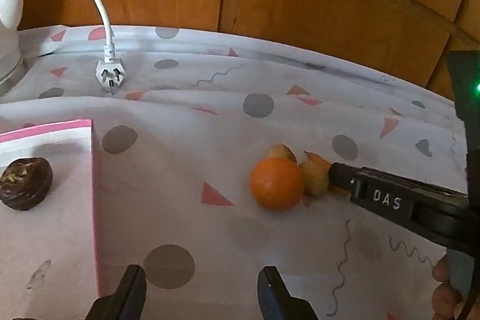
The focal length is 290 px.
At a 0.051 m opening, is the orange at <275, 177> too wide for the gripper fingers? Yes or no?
No
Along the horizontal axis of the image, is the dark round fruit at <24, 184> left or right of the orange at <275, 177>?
Left
